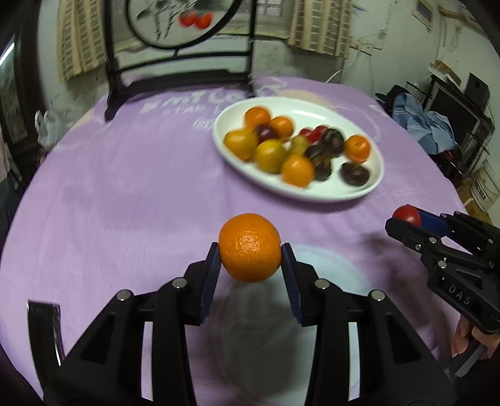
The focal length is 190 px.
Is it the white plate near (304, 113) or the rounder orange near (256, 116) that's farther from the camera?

white plate

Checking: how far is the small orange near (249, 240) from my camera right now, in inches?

4.2

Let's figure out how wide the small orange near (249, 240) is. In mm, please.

36

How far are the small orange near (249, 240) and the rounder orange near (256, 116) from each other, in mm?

218

